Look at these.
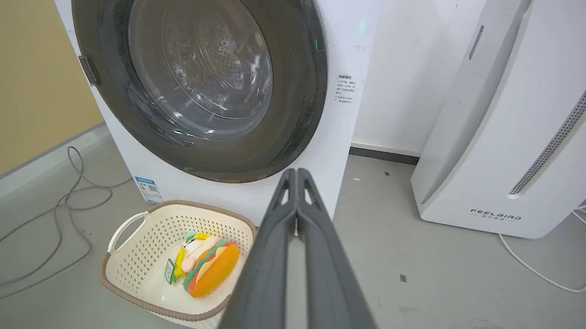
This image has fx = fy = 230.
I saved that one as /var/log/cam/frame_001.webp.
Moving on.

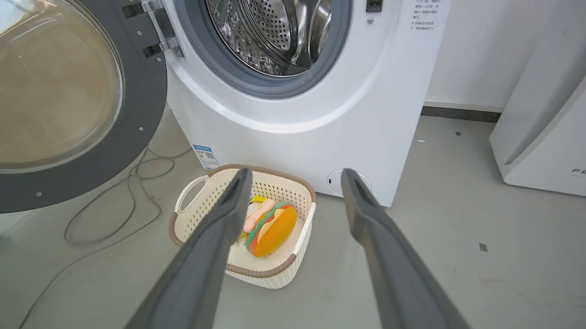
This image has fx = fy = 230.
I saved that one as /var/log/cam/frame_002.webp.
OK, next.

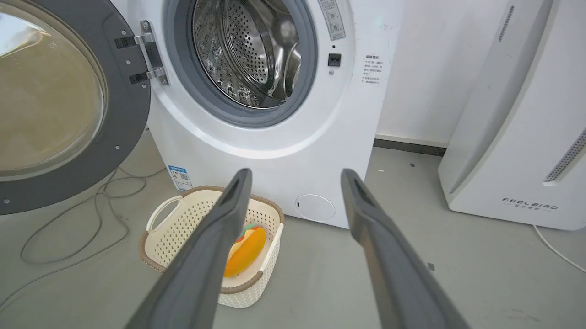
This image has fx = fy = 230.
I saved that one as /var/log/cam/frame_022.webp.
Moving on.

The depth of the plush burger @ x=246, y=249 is 54.9 cm.
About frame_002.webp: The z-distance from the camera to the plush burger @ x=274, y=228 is 52.1 cm.
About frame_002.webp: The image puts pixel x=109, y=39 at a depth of 38.3 cm.
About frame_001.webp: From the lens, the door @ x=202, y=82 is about 48.3 cm away.
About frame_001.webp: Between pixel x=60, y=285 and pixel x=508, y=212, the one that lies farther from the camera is pixel x=508, y=212.
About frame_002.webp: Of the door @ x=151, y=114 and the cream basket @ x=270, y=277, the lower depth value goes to the cream basket.
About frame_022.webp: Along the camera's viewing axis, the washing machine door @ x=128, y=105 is 49.0 cm out.
